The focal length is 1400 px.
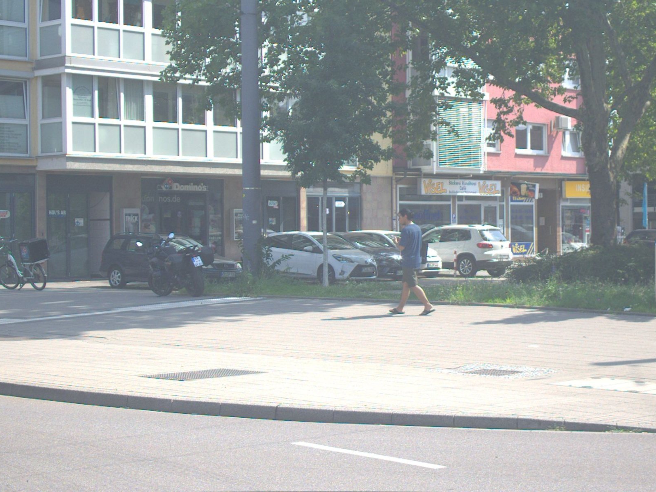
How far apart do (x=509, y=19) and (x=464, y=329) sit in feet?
64.5

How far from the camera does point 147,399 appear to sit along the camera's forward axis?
40.4ft

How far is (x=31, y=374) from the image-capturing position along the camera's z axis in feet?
45.2

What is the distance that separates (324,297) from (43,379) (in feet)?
40.0

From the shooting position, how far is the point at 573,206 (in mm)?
59262

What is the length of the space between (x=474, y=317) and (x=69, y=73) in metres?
22.1

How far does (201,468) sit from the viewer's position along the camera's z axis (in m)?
8.87

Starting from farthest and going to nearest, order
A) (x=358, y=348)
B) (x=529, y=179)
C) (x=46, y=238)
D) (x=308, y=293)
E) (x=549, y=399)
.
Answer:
(x=529, y=179)
(x=46, y=238)
(x=308, y=293)
(x=358, y=348)
(x=549, y=399)

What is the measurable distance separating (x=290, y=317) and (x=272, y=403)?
982 cm

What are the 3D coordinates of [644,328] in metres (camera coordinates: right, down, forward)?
(4.28, 1.10, 19.03)

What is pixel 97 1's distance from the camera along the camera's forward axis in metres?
39.3

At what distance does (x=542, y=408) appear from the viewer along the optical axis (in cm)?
1150

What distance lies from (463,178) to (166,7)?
53.0 ft

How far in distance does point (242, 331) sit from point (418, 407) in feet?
27.4

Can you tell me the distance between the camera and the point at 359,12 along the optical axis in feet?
106

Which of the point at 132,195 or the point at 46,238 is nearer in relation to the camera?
the point at 46,238

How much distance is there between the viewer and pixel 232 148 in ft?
141

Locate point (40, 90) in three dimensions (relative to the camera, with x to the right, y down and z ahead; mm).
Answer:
(-8102, -4350, 39545)

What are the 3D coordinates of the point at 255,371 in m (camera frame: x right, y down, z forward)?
(-0.74, 1.27, 14.29)

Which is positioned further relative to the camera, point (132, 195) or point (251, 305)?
point (132, 195)

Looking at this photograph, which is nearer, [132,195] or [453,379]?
[453,379]

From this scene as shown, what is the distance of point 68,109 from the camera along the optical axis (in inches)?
1563

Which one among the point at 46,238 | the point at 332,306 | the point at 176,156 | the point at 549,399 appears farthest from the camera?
the point at 176,156
